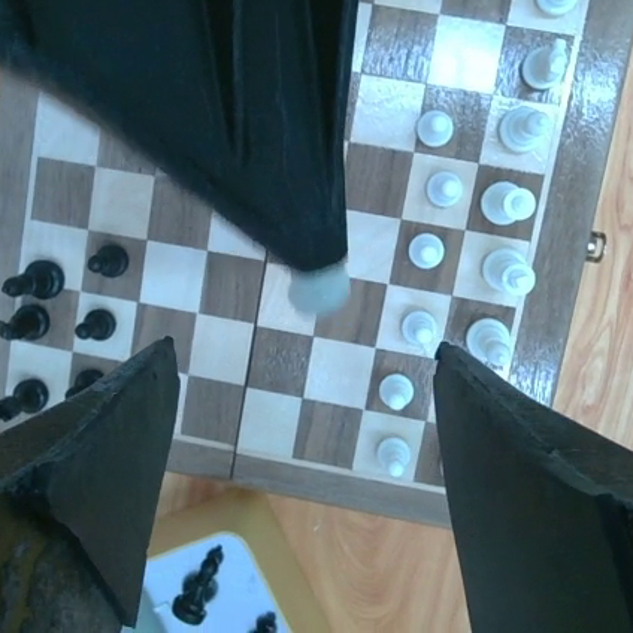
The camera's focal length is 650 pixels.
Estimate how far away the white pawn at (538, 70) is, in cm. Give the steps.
Actual span ≈ 2.0 cm
Endpoints: (523, 78), (567, 57)
Apparent span = sqrt((567 - 523)^2 + (78 - 57)^2) = 49 px
Depth = focal length * actual span / apparent span = 650 * 2.0 / 49 = 26.5 cm
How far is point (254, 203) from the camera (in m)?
0.129
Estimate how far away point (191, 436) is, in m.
0.319
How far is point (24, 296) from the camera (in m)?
0.319
